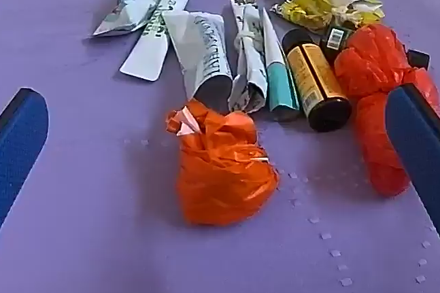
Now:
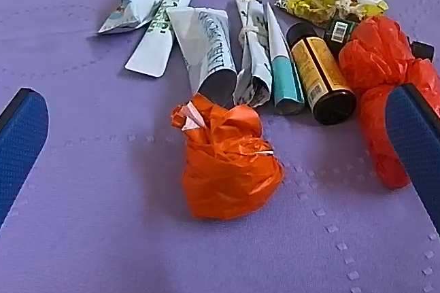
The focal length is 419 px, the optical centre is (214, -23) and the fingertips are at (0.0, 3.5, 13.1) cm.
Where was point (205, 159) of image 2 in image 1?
[200, 165]
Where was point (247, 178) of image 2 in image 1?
[242, 184]
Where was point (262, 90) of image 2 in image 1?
[257, 96]
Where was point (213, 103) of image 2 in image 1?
[209, 109]
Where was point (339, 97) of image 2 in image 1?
[334, 104]
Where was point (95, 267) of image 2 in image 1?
[91, 269]
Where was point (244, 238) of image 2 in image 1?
[238, 244]
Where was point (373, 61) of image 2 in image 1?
[369, 69]
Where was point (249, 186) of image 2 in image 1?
[244, 192]
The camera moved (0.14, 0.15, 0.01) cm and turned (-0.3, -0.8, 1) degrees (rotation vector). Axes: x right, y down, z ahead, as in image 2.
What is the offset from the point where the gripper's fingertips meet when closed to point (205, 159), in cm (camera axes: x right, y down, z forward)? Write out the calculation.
Match in image 1: (200, 165)
Lens distortion: too large to triangulate
Estimated depth ≈ 15.5 cm
Right of the camera ≈ -0.3 cm
Down from the camera ≈ 7.3 cm
Offset = (right, down, depth) − fingertips = (-0.3, 7.3, 15.5) − (0.0, 3.5, 13.1) = (-0.3, 3.8, 2.4) cm
Between the fingers? no
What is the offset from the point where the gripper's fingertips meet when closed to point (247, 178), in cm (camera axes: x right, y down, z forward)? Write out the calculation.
Match in image 1: (242, 184)
Lens distortion: too large to triangulate
Estimated depth ≈ 14.8 cm
Right of the camera ≈ 1.3 cm
Down from the camera ≈ 7.8 cm
Offset = (right, down, depth) − fingertips = (1.3, 7.8, 14.8) − (0.0, 3.5, 13.1) = (1.3, 4.3, 1.7) cm
Between the fingers? no
